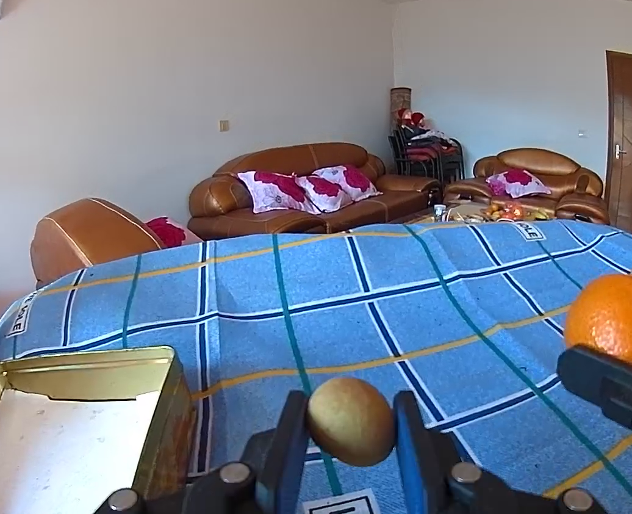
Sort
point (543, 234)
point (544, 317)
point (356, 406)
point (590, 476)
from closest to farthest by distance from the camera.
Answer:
point (356, 406) → point (590, 476) → point (544, 317) → point (543, 234)

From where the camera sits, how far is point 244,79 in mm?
2843

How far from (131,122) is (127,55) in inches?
19.90

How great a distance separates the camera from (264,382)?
0.264 meters

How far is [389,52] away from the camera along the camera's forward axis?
4151 millimetres

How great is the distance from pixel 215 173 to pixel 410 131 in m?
2.226

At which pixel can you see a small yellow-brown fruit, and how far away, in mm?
(351, 420), 98 mm

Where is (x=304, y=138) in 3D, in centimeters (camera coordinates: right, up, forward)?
(-12.0, 112.6, 341.6)

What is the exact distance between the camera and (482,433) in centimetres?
19.5

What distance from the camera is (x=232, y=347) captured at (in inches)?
11.79

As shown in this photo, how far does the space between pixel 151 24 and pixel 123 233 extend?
1.970 m

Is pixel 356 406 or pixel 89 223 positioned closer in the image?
pixel 356 406

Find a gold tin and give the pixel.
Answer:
(57,373)

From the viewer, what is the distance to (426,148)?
3762 mm

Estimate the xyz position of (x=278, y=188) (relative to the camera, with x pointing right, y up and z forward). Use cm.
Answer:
(-25.4, 46.2, 247.6)

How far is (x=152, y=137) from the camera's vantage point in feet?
7.805

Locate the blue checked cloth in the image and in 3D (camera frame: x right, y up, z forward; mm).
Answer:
[301,306], at (-14, -46, 344)

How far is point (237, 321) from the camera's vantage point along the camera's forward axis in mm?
330

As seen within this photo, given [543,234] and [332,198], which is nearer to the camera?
[543,234]

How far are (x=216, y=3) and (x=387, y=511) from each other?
3.318 metres
